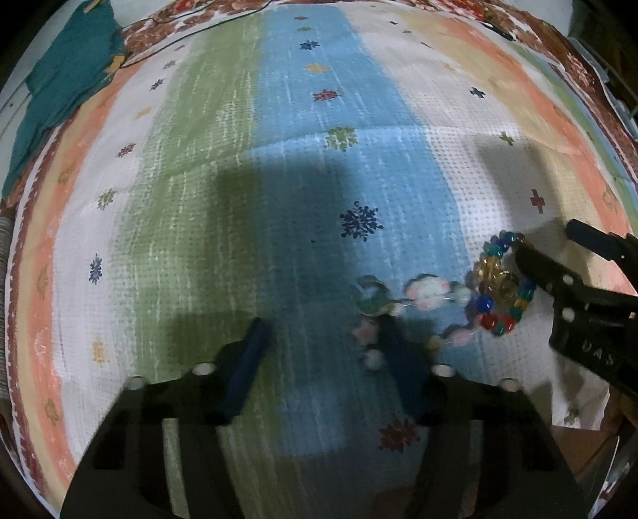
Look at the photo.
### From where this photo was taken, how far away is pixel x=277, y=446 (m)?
0.093 metres

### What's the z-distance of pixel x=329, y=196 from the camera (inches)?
5.2 inches

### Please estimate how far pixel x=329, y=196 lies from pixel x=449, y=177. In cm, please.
7.6 centimetres

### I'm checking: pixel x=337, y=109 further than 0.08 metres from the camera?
Yes

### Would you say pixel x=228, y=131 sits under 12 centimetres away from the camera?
No

